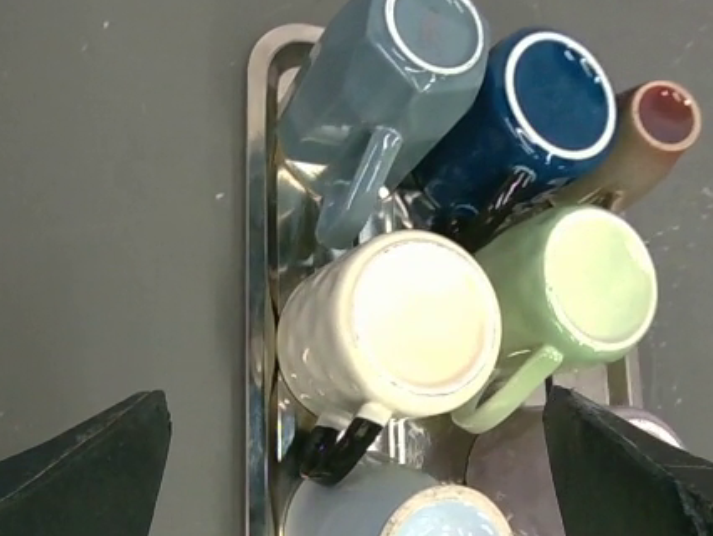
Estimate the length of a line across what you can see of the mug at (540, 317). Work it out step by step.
Physical span ~ 7.3 cm
Endpoints: (498, 239), (568, 367)
Span in the image = sqrt((568 - 498)**2 + (367 - 239)**2) = 146 px
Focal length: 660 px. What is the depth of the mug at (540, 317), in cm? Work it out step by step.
Depth = focal length * physical span / span in the image = 660 * 7.3 / 146 = 33.0 cm
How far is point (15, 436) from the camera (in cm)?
29.4
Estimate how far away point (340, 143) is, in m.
0.318
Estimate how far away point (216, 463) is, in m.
0.325
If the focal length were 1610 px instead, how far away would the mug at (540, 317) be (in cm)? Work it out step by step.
Depth = focal length * physical span / span in the image = 1610 * 7.3 / 146 = 80.5 cm
